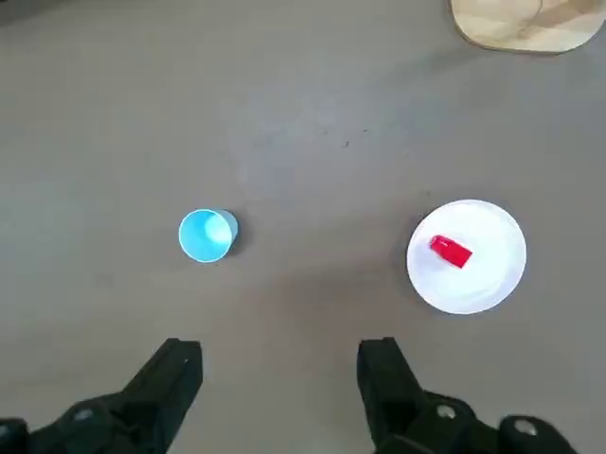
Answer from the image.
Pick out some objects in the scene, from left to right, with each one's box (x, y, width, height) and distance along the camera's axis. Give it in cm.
- blue cup: [179, 209, 60, 54]; 59.2 cm
- white plate: [407, 200, 119, 115]; 58.0 cm
- red plastic cap: [430, 236, 42, 33]; 56.5 cm
- wooden board: [451, 0, 155, 53]; 51.8 cm

